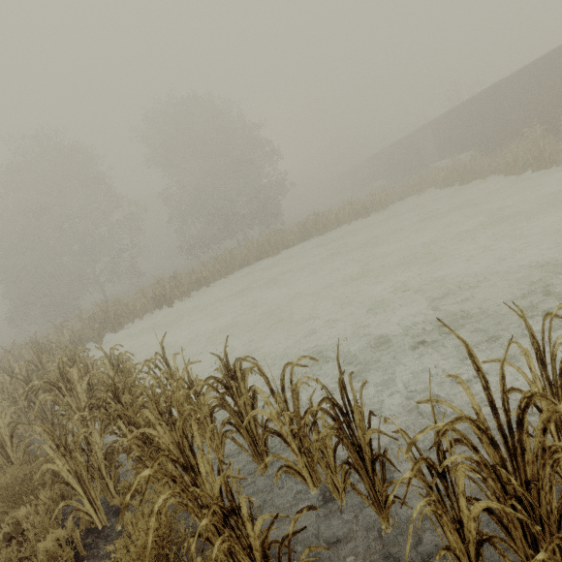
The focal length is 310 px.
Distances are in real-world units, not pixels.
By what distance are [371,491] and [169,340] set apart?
11517 mm

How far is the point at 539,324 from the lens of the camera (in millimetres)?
4934

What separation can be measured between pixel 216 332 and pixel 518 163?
59.5 feet

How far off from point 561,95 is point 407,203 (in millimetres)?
10427

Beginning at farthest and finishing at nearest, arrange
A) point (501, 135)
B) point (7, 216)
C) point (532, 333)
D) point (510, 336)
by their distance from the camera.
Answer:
point (7, 216) > point (501, 135) > point (510, 336) > point (532, 333)

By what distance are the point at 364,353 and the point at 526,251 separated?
553 cm

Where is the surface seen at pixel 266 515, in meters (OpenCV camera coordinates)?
(-0.10, 1.65, 2.24)

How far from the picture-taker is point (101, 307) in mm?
18863

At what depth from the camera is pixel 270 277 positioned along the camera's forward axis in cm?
1847

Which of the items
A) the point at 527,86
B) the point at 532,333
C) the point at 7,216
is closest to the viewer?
the point at 532,333

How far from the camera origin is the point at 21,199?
2896cm

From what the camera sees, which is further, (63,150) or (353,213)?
(63,150)

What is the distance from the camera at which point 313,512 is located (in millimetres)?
3351

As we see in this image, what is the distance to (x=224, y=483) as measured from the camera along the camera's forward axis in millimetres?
2239

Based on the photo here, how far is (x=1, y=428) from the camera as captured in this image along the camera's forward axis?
5.93 meters

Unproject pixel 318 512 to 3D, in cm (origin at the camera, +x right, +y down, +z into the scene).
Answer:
(40, 243, 333)

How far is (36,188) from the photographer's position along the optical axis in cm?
2973

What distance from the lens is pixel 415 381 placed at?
15.6ft

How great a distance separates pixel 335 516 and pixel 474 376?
2680mm

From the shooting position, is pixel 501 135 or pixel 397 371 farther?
pixel 501 135

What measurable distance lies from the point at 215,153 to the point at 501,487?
33069 millimetres

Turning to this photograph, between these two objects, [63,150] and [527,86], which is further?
[63,150]
